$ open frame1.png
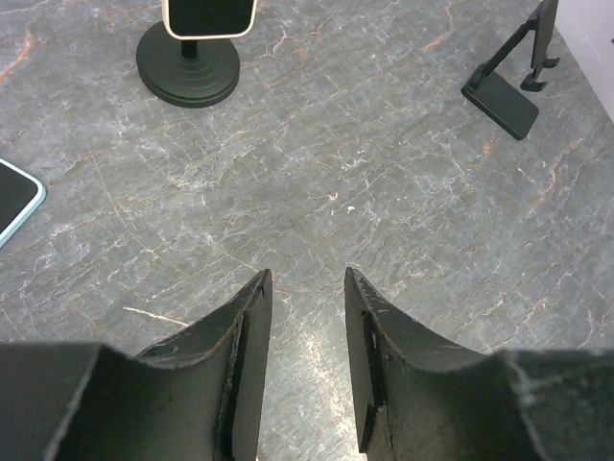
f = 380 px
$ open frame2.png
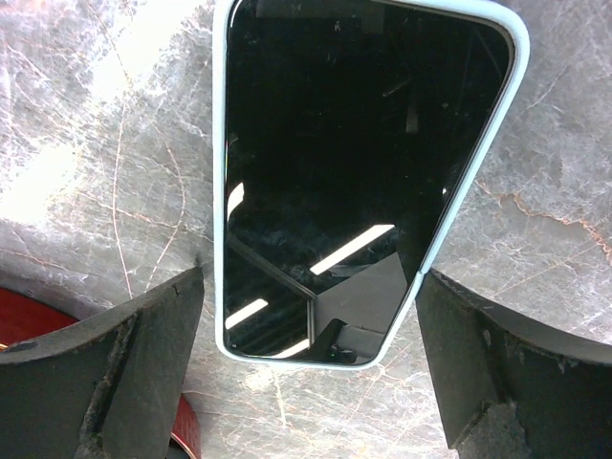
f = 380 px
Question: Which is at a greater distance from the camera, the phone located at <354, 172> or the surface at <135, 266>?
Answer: The surface at <135, 266>

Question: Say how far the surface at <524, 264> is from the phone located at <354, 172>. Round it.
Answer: 0.08 meters

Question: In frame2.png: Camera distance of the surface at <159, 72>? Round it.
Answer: 0.10 meters

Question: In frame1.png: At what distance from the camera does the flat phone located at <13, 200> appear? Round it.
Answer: 0.34 meters

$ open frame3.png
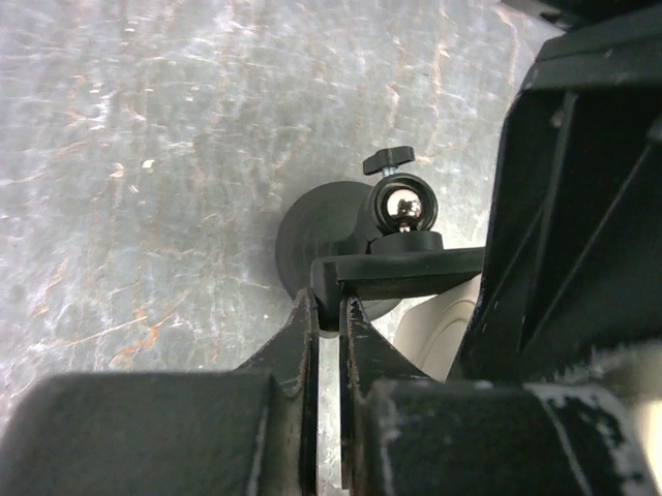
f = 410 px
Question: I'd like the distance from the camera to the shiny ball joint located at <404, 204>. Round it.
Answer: 0.16 meters

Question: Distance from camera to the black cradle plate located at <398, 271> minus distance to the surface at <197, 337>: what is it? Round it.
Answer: -0.18 meters

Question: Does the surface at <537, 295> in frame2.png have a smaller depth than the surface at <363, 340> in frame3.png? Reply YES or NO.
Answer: NO

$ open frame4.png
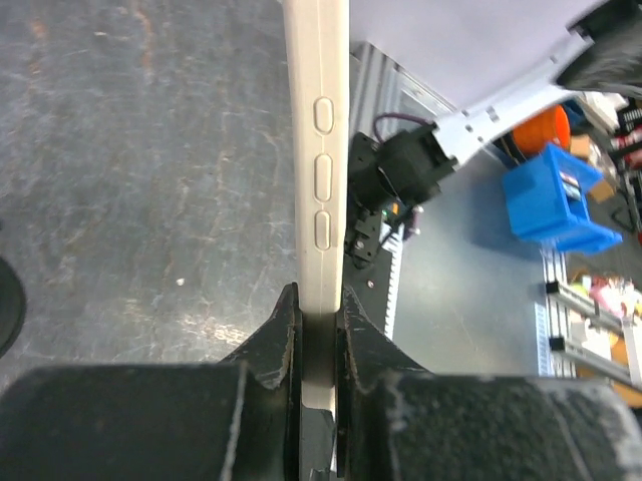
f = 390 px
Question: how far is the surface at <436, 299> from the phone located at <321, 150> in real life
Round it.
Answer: 0.55 meters

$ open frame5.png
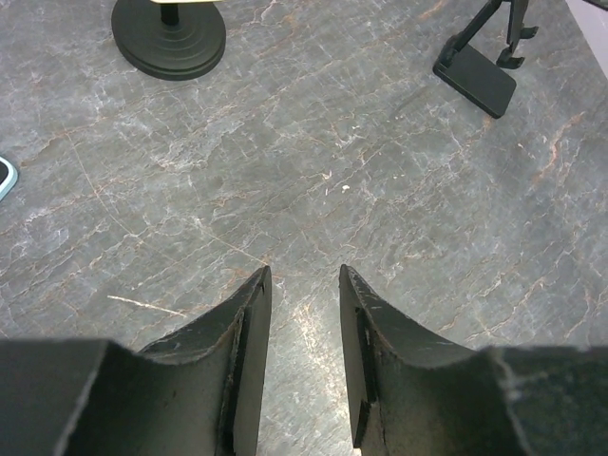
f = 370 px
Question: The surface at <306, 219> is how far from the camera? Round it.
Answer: 0.39 meters

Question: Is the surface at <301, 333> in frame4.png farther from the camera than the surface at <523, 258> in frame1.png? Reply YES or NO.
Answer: NO

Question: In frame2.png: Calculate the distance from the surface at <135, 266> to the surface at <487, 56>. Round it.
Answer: 0.14 meters

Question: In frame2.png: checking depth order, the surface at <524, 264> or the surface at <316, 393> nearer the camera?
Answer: The surface at <524, 264>

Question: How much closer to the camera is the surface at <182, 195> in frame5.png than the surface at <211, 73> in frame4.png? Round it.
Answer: 0.13 meters

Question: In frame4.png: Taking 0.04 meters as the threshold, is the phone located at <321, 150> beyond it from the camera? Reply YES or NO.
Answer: YES

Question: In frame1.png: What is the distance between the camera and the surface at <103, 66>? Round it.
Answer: 0.40 meters

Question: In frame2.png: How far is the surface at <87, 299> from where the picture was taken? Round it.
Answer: 0.17 meters

